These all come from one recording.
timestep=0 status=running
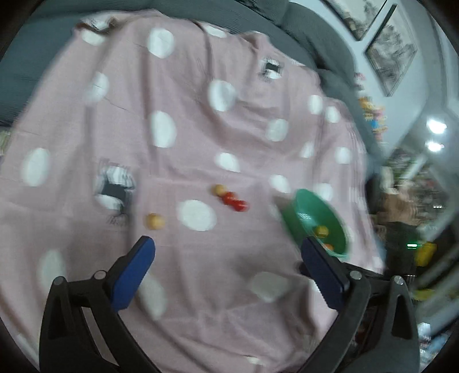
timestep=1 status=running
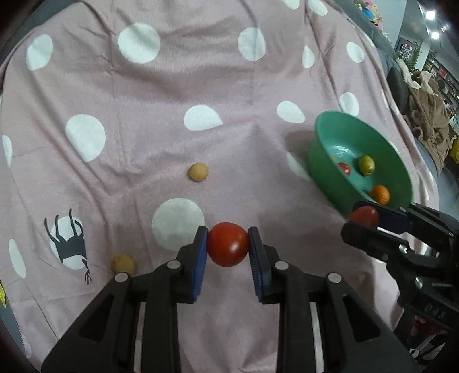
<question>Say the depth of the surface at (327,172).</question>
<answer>19.0 cm.</answer>
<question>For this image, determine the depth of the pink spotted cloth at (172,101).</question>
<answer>25.9 cm.</answer>
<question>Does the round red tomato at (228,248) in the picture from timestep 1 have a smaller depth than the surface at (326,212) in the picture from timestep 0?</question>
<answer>Yes.</answer>
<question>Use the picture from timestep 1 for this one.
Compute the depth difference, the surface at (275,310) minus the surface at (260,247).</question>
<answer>5.3 cm.</answer>
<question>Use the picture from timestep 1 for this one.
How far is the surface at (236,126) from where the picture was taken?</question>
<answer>27.2 cm.</answer>
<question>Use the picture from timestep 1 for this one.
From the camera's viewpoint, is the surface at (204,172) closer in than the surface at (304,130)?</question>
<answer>Yes.</answer>
